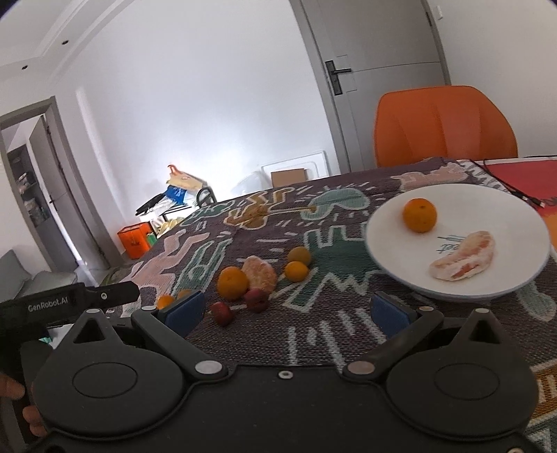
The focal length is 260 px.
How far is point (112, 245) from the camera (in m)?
2.386
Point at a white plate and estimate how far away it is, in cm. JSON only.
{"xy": [467, 208], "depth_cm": 27.1}
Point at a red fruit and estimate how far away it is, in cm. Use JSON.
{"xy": [223, 315], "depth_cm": 25.4}
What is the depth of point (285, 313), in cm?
25.2
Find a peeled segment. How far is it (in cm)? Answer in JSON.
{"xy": [472, 257], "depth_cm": 19.5}
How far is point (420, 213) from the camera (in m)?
0.271
